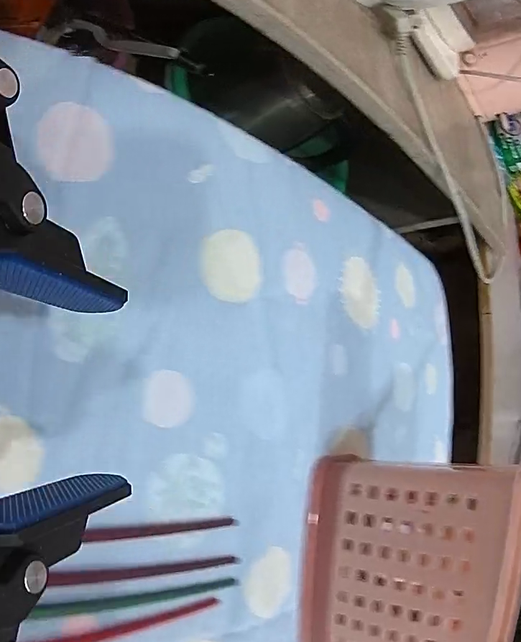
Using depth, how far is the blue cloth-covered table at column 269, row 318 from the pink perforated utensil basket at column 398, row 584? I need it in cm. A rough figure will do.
Close to 19 cm.
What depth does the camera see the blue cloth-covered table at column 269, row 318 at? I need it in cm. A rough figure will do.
The blue cloth-covered table at column 269, row 318 sits about 28 cm away.
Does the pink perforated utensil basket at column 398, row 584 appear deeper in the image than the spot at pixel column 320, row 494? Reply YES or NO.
NO
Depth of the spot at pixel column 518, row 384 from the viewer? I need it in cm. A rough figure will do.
64 cm or so.
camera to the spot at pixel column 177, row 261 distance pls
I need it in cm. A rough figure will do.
The camera is 24 cm from the spot at pixel column 177, row 261.
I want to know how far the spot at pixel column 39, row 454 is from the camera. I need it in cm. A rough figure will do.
Close to 17 cm.
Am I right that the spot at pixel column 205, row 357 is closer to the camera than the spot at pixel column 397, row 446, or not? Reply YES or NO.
YES
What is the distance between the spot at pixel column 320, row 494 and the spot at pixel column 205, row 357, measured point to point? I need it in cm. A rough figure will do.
That's roughly 13 cm.
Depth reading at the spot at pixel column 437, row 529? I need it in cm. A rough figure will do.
The spot at pixel column 437, row 529 sits about 22 cm away.
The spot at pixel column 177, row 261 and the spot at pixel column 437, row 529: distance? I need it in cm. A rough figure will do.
~21 cm
